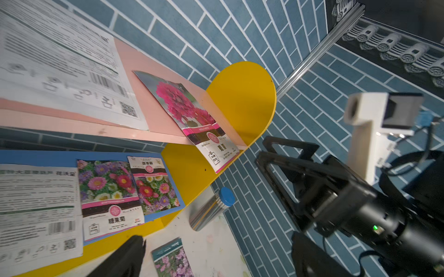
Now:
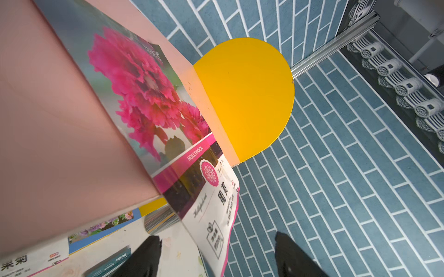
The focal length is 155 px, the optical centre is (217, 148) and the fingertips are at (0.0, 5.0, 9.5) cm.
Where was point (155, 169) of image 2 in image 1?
[182, 127]
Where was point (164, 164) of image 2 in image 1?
[186, 127]
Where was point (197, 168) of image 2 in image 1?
[204, 134]
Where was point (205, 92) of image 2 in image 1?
[216, 104]
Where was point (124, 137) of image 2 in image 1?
[170, 116]
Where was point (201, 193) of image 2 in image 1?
[206, 141]
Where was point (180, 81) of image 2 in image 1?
[195, 99]
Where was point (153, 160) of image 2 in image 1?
[182, 124]
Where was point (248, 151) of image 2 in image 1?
[251, 137]
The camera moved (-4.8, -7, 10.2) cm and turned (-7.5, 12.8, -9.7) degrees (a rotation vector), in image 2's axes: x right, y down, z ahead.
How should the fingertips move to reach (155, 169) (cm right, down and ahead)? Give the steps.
In image 1: (182, 127)
Lens distortion: small, but non-square pixels can throw off triangulation
Estimated depth ~ 8.4 cm
Right of the camera = (x - centre x) * depth / focal length = (155 - 217) * 8.4 / 155 = -3.4 cm
Down from the camera = (y - centre y) * depth / focal length = (169 - 148) * 8.4 / 155 = 1.1 cm
From the fingertips = (right, down, depth) - fingertips = (-3.4, 1.1, 8.4) - (0.0, 5.0, 9.5) = (-3.4, -3.9, -1.1) cm
Would closing now pinch that exact spot? no
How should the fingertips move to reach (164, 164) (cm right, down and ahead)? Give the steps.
In image 1: (186, 127)
Lens distortion: small, but non-square pixels can throw off triangulation
Estimated depth ~ 9.2 cm
Right of the camera = (x - centre x) * depth / focal length = (164 - 217) * 9.2 / 155 = -3.1 cm
Down from the camera = (y - centre y) * depth / focal length = (164 - 148) * 9.2 / 155 = 0.9 cm
From the fingertips = (right, down, depth) - fingertips = (-3.1, 0.9, 9.2) - (0.0, 5.0, 9.5) = (-3.1, -4.1, -0.3) cm
Would closing now pinch that exact spot? no
